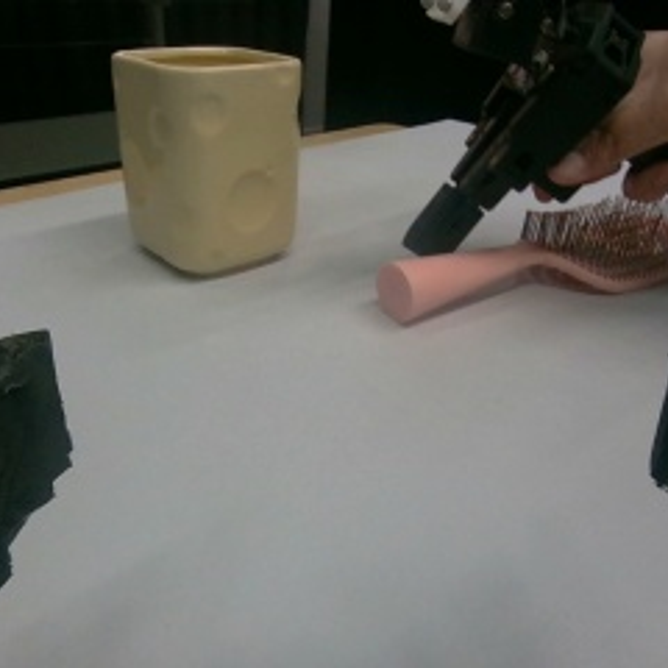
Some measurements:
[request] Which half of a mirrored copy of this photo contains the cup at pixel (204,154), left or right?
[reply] right
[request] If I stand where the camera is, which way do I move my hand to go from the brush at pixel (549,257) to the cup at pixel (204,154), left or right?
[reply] left
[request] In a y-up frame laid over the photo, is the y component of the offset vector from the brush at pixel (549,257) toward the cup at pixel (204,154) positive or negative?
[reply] positive
